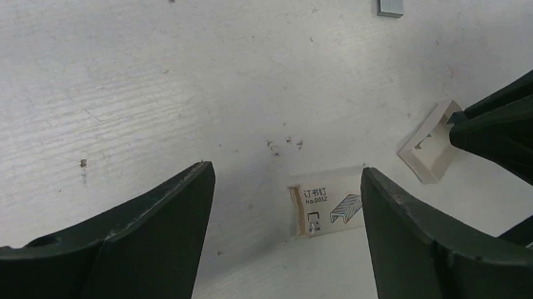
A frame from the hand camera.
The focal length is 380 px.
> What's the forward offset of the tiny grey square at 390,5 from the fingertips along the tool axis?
5.7 in
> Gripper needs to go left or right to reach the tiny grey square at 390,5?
right
